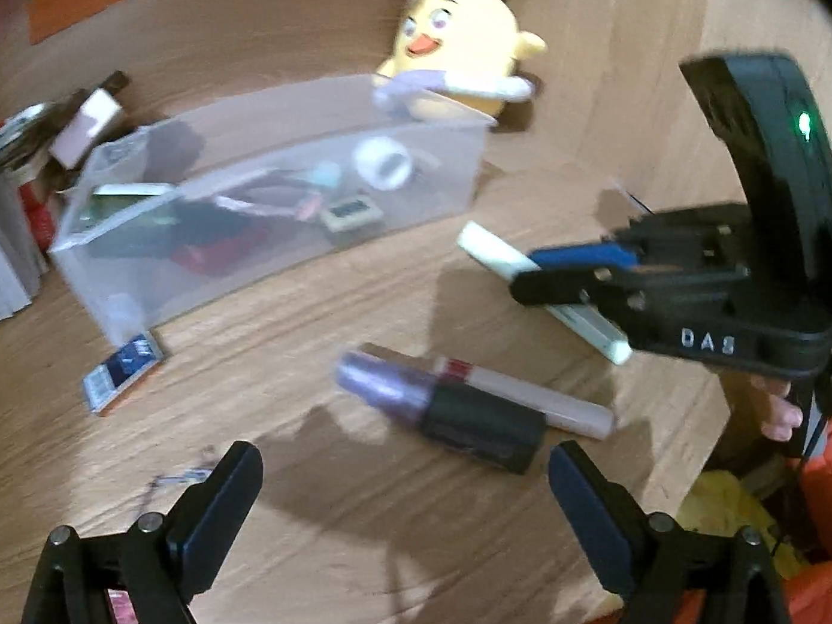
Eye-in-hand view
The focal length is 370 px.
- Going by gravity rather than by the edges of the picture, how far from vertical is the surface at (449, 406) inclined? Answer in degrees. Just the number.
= 78
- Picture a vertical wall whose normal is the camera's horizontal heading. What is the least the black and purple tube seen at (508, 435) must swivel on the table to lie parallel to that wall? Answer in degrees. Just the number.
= 24
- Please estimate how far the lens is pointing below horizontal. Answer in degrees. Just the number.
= 47
